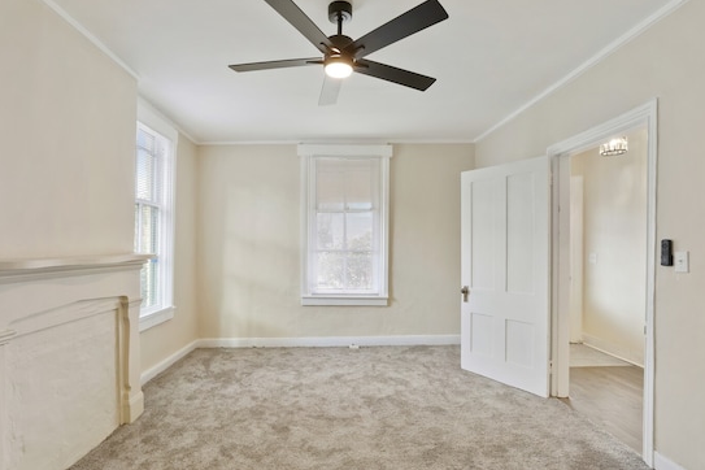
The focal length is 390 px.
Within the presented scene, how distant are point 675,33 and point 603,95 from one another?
56 cm

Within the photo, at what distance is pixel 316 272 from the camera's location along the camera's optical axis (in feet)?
15.9

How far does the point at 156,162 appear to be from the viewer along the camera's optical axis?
3.84 metres

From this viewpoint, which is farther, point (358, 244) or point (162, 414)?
point (358, 244)

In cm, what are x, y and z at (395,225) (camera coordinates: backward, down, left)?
(-490, -12, -53)

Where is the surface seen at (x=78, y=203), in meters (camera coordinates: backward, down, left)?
(-2.30, -0.19, 1.67)

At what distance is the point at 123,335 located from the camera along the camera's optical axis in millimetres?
2651

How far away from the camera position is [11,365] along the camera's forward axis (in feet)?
5.72

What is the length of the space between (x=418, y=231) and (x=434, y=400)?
2.25 meters

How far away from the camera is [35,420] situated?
1881mm

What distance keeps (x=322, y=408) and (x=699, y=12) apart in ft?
10.8

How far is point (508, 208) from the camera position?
365 centimetres

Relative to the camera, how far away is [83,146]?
2.37 m

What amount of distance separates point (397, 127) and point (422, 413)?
2.97 m

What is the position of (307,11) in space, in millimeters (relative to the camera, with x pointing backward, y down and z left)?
(-2225, -1258, 259)

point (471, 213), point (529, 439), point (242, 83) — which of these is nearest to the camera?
point (529, 439)

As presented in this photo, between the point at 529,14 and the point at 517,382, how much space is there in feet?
9.45

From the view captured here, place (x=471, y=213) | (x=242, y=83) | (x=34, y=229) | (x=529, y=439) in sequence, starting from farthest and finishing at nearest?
(x=471, y=213) > (x=242, y=83) > (x=529, y=439) > (x=34, y=229)

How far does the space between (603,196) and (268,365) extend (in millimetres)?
4459

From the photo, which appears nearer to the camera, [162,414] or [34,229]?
[34,229]

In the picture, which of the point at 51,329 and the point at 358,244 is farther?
the point at 358,244

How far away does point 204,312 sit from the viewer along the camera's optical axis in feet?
15.5

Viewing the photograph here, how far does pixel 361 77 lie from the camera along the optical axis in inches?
120
